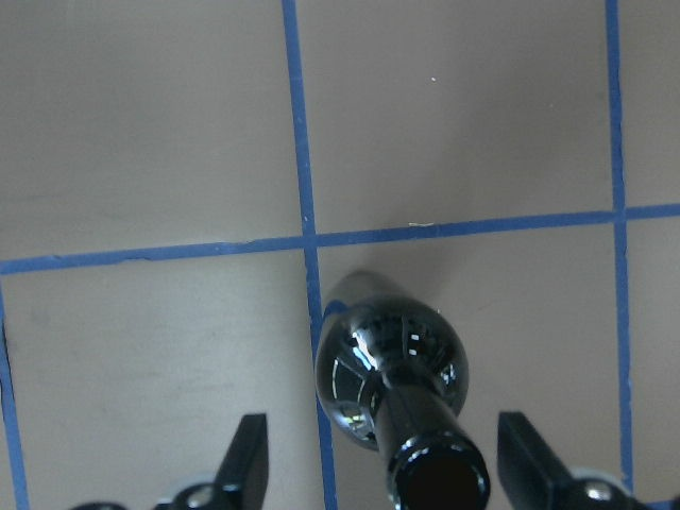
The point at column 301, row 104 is 0 millimetres above the tabletop.
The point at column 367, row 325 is 153 millimetres above the tabletop.
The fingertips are 220 millimetres off the tabletop.
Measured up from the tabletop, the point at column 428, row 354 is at 162 millimetres.
